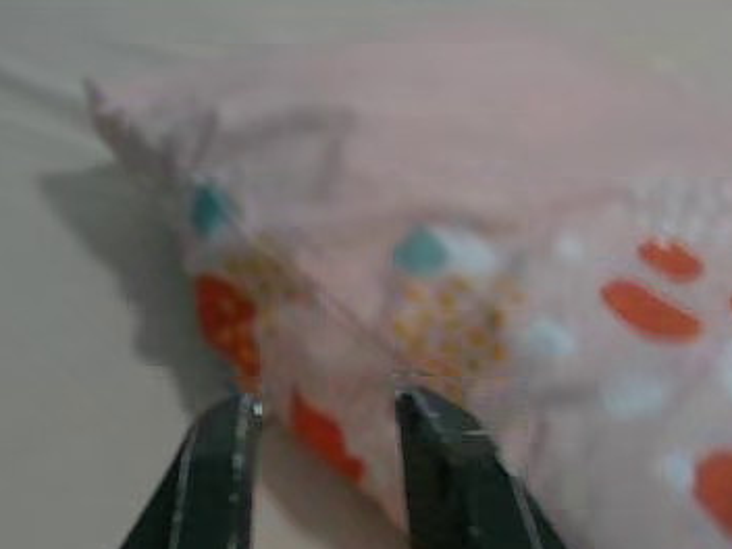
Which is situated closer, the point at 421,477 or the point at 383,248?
the point at 421,477

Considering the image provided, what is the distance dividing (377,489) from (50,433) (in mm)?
182

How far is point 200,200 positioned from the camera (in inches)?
17.26

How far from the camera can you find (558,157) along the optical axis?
411mm

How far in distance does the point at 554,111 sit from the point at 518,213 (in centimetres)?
10.1

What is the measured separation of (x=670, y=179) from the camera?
398 millimetres

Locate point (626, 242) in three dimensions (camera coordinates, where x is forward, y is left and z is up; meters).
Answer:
(0.364, -0.105, 0.013)

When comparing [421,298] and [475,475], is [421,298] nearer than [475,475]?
No

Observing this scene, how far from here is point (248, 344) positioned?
0.41 m

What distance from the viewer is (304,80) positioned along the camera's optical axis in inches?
18.24

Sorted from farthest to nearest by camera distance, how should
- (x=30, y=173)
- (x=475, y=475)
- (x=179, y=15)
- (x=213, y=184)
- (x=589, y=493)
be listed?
(x=179, y=15), (x=30, y=173), (x=213, y=184), (x=589, y=493), (x=475, y=475)

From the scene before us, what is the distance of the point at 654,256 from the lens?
1.177 ft

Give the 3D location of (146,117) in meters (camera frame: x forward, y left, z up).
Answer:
(0.484, 0.127, 0.091)

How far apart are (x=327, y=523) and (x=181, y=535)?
1.146ft

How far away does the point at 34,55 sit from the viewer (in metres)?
0.74

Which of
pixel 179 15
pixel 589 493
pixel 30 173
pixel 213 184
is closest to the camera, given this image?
pixel 589 493

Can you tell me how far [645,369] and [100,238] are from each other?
1.216 feet

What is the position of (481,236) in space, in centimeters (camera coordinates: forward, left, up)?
(36.7, -4.7, 1.6)

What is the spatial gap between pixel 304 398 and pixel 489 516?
0.31 m

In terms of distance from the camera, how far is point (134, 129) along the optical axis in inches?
19.09

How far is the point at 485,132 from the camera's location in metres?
0.42

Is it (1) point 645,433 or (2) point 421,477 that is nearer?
(2) point 421,477

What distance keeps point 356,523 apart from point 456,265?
142 millimetres
